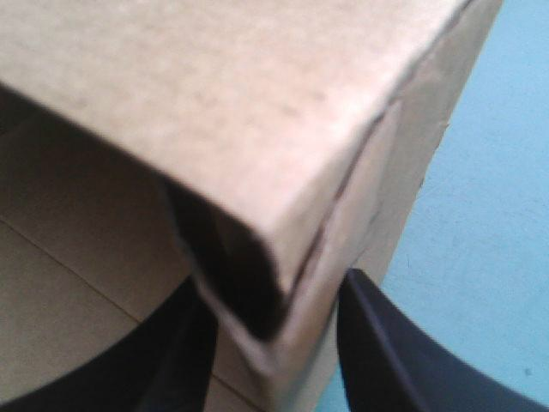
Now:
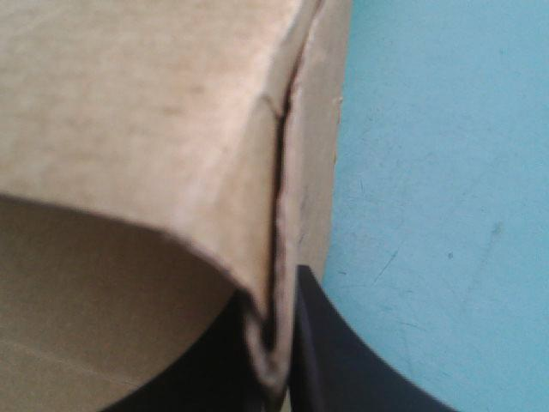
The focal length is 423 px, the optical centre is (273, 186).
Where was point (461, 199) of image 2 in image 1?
[535, 300]
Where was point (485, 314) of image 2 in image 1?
out of view
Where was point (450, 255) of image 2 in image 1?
[525, 373]
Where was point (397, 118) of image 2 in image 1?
[453, 194]
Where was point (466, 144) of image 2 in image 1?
[537, 235]
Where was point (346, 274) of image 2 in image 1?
hidden
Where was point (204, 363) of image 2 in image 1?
on the gripper
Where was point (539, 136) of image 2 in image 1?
out of view
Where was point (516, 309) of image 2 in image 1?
out of view
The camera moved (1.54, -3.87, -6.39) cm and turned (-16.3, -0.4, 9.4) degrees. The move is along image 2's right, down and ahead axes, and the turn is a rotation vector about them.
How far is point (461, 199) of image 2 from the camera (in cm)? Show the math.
Same point in image 1: (535, 300)
Lens distortion: small
With the camera's turn undone = (535, 300) rotated by (16.3, 0.4, -9.4) degrees = (539, 134)
Disparity in x = 539 - 461 = 78 px
Pixels from centre = 539 - 273 = 266 px
Depth = (focal length · move right - pixels from centre · move ahead) / disparity = (423 · 1.54 - 266 · (-6.39)) / 78 = (651.42 - (-1699.74)) / 78 = 2351.16 / 78 = 30.1 cm
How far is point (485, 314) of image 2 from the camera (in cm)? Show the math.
Same point in image 1: out of view, so can't triangulate
Depth by eye ≈ 27.9 cm
